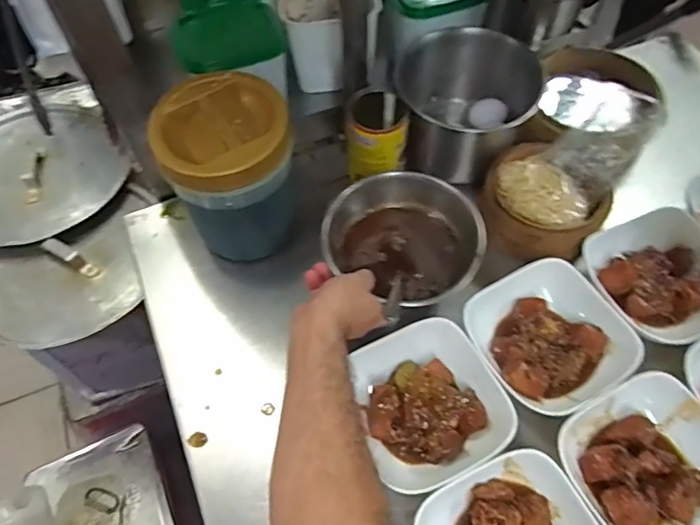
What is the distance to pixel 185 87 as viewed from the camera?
572 millimetres

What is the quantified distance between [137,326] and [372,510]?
716mm

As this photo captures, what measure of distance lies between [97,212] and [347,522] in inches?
28.29

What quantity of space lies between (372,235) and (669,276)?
0.331 meters

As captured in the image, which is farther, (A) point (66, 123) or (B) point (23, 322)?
(A) point (66, 123)

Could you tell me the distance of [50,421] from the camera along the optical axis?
1473mm

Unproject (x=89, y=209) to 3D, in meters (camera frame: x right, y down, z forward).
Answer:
(-0.418, -0.083, 0.867)

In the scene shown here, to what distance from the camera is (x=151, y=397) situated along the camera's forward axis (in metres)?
1.102

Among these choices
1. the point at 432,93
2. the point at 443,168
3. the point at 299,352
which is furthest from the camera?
the point at 432,93

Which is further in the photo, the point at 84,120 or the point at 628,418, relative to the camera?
the point at 84,120

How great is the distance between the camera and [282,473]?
359 millimetres

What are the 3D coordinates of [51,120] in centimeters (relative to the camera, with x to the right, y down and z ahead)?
(-54.0, -25.5, 98.8)

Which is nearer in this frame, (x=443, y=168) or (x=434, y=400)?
(x=434, y=400)

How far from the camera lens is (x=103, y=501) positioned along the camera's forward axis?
0.991m

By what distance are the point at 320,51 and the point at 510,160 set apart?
0.978 feet

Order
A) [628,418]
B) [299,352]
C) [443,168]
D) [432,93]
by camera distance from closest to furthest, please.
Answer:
[299,352] → [628,418] → [443,168] → [432,93]

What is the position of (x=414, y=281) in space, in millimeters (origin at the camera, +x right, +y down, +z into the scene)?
(72, 22, 589)

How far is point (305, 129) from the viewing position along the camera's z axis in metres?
0.736

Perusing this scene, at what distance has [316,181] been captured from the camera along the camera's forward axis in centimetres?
70.4

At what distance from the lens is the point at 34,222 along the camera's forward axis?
84.0 centimetres

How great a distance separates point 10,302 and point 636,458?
87.1cm

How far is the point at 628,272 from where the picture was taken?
572mm

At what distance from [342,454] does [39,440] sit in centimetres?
143.0
